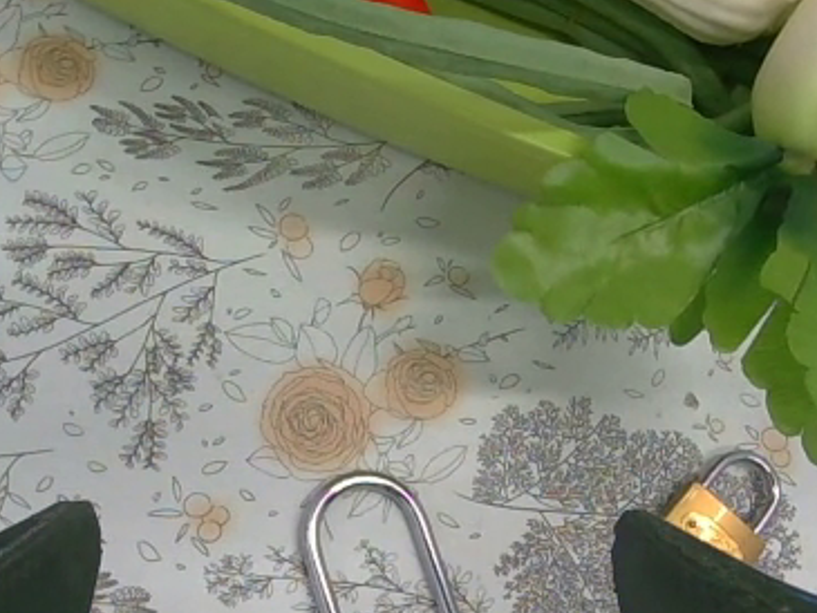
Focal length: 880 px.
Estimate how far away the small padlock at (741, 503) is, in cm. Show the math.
Physical span ~ 3.3 cm
Edges: (698, 480), (771, 519)
Span in pixels = sqrt((771 - 698)**2 + (519 - 480)**2) = 83 px
Distance = focal length * physical span / span in pixels = 880 * 3.3 / 83 = 35.0 cm
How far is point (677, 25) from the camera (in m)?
0.303
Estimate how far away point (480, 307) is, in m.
0.330
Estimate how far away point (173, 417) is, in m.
0.308
